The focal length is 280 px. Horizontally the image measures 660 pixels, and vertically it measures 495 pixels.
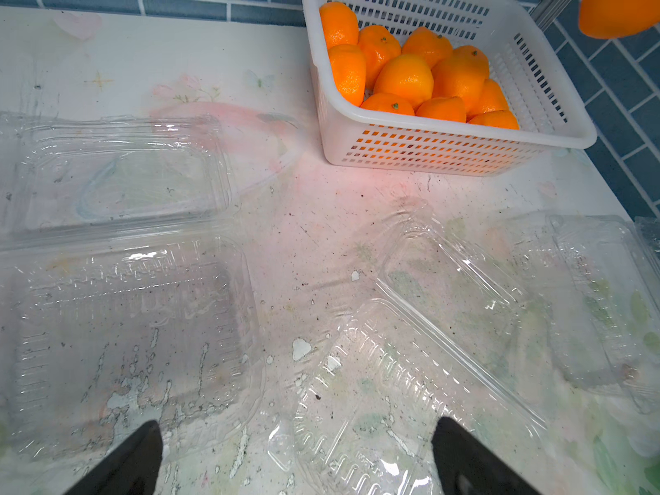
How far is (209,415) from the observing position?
0.219m

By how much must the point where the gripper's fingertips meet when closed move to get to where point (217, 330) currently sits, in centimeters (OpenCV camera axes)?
(-9.6, 1.8, 15.5)

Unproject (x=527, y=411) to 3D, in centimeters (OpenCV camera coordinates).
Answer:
(21.5, 17.0, 32.3)

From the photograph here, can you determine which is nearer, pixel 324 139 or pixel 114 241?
pixel 114 241

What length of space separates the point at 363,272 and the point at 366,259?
1.7cm

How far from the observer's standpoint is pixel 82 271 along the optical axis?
0.227 meters

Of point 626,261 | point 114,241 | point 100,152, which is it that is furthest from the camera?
point 626,261

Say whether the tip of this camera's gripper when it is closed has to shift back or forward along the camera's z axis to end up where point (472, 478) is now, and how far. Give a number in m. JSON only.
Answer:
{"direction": "back", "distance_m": 0.018}

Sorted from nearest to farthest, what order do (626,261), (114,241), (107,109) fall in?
1. (114,241)
2. (107,109)
3. (626,261)

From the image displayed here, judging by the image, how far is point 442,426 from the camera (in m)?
0.090

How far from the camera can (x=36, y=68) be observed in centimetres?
28.7

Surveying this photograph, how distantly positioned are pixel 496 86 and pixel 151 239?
18.86 inches

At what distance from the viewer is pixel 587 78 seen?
0.609 meters

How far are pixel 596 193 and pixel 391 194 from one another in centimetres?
40.1

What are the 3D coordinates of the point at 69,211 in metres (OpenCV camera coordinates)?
(-0.251, -0.033, 0.242)

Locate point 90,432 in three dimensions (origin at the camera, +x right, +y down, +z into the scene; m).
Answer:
(-0.186, 0.134, 0.187)

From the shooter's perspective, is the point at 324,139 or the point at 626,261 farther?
the point at 626,261

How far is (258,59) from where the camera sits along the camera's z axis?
15.90 inches

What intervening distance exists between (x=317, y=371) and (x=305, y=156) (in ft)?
0.792

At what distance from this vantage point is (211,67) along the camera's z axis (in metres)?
0.369

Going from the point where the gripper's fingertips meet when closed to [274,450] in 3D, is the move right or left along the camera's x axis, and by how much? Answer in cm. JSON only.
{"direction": "left", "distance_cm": 3.7}

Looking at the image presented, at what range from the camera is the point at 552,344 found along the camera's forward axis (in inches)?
14.68

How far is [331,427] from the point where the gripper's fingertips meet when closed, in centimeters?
18.6

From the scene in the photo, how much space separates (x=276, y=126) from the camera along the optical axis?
0.364 metres

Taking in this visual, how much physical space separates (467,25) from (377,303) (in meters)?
0.436

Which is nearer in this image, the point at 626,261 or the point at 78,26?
the point at 78,26

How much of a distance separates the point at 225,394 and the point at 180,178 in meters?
0.215
